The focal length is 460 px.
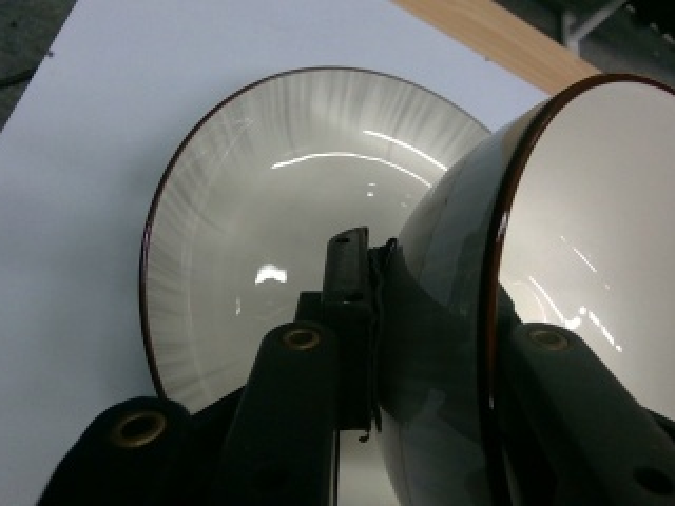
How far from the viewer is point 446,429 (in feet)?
0.22

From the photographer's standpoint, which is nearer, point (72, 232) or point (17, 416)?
point (17, 416)

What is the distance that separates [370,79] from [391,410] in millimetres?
146

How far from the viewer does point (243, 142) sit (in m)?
0.16

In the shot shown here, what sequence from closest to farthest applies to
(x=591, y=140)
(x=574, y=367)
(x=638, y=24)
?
(x=574, y=367) < (x=591, y=140) < (x=638, y=24)

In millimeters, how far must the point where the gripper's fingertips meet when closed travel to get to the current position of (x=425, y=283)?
30

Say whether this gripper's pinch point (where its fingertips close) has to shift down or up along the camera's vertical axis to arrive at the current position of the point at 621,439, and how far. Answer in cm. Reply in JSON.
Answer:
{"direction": "down", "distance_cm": 1.9}

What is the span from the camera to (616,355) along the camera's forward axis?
0.16 metres

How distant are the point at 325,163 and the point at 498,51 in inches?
8.51

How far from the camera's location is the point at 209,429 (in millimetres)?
63

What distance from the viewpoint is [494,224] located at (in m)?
0.07

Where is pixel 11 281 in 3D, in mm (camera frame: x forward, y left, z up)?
(138, 96, -8)

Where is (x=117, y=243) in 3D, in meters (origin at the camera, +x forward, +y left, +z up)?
(0.155, 0.073, 0.003)

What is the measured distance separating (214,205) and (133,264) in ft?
0.11

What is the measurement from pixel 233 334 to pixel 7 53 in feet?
2.98

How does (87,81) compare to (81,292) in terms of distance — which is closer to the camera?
(81,292)

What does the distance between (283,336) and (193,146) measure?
0.09 meters

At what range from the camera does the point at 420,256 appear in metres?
0.09

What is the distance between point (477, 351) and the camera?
0.07 m

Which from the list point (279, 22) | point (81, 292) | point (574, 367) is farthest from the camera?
point (279, 22)

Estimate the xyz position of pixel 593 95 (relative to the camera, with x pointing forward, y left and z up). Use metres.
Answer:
(0.099, -0.057, 0.035)

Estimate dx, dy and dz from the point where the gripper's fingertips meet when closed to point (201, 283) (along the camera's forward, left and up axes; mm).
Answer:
(37, 57, -8)

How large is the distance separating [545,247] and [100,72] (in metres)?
0.17

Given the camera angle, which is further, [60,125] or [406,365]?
[60,125]

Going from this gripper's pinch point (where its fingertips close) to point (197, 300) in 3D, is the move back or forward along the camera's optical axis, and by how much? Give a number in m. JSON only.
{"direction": "forward", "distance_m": 0.033}

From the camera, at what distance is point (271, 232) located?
17.3cm

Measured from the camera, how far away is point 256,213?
17.0 centimetres
